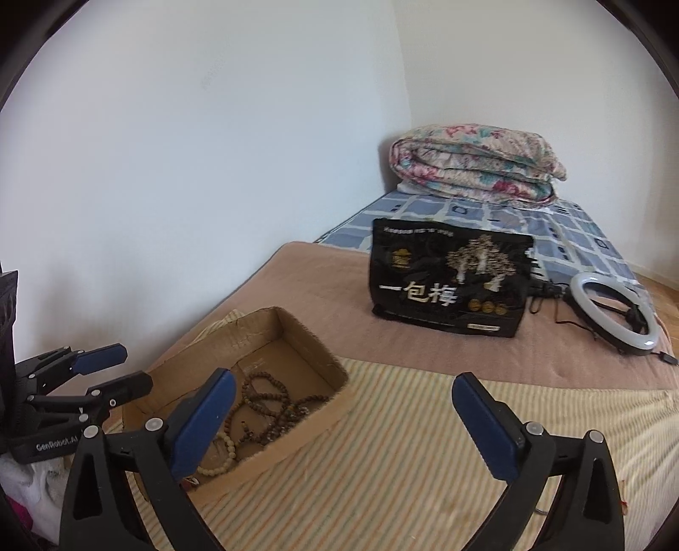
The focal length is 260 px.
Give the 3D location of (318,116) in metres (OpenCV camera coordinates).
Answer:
(-0.065, -0.504, 0.614)

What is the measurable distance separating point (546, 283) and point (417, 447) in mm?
384

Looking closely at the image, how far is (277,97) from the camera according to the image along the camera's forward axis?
475 millimetres

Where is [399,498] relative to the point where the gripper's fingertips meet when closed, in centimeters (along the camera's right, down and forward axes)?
(5.3, 15.5, 5.6)

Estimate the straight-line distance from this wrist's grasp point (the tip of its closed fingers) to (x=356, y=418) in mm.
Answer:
172

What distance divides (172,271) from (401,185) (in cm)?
94.2

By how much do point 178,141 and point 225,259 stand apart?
0.258 metres

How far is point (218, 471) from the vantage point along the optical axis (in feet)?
0.688

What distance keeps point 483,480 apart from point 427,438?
0.080 m

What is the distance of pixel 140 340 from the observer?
352mm

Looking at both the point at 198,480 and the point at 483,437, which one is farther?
the point at 198,480

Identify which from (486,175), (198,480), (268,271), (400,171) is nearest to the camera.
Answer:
(198,480)

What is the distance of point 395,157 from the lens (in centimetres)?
94.2

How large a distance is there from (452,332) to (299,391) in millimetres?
231

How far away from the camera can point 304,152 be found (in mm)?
611

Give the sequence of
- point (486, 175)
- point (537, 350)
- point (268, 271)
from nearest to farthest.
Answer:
1. point (537, 350)
2. point (268, 271)
3. point (486, 175)

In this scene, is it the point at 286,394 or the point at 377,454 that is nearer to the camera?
the point at 377,454

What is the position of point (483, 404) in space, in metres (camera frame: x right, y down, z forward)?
(0.050, 0.039, 0.076)

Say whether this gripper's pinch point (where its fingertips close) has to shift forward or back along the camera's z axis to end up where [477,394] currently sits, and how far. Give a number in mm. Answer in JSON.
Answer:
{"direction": "back", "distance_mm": 47}

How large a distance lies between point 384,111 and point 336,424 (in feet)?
3.864

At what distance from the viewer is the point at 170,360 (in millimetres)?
278

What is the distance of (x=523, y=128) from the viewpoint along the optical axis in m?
0.919

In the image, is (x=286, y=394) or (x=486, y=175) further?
(x=486, y=175)

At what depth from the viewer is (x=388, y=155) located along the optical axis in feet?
3.446

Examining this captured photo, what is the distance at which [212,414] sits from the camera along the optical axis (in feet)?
0.266

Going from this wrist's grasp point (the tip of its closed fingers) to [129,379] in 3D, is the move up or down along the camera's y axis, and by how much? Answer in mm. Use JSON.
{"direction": "down", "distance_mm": 21}

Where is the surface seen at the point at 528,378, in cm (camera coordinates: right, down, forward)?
(24.7, 11.1, 26.6)
